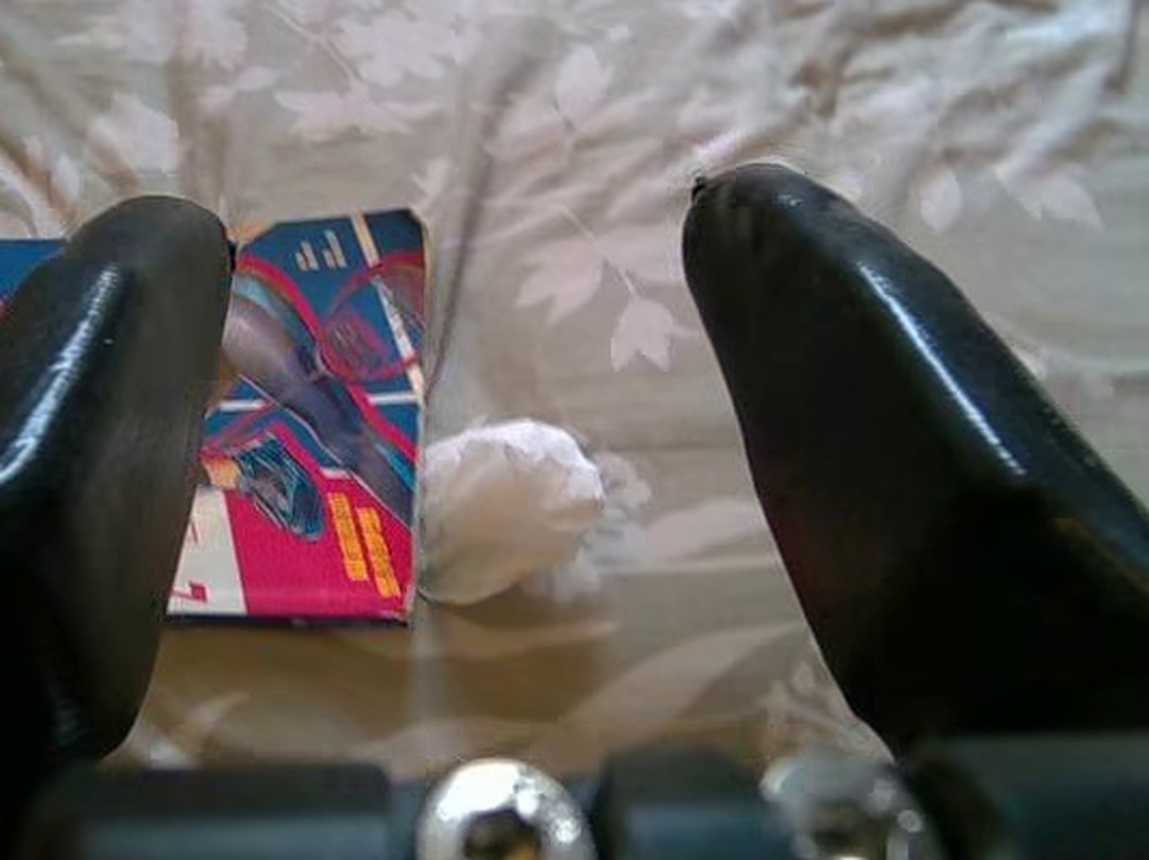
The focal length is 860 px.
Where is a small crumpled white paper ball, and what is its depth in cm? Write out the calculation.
Position in the image: (506, 510)
Edge pixels: (418, 514), (601, 509)
Apparent size = √((601 − 418)² + (514 − 509)²) = 183 px
Real size ≈ 6.0 cm
Distance from the camera = focal length × real size / apparent size = 860 × 6.0 / 183 = 28.2 cm
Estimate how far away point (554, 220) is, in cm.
35.6
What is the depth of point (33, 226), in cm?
36.9
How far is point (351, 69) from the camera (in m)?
0.410
